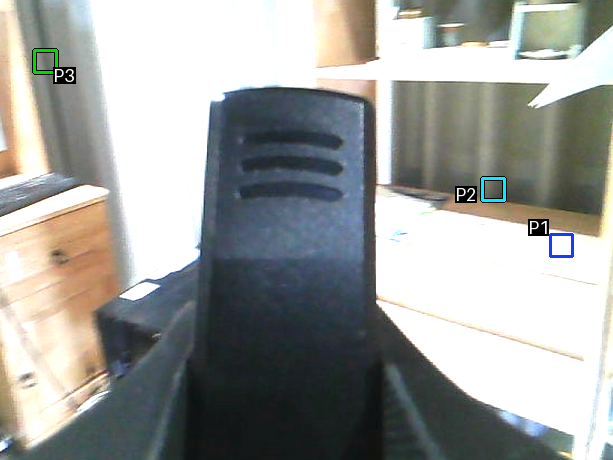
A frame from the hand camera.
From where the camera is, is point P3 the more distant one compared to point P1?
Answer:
yes
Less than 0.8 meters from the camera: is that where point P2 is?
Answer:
no
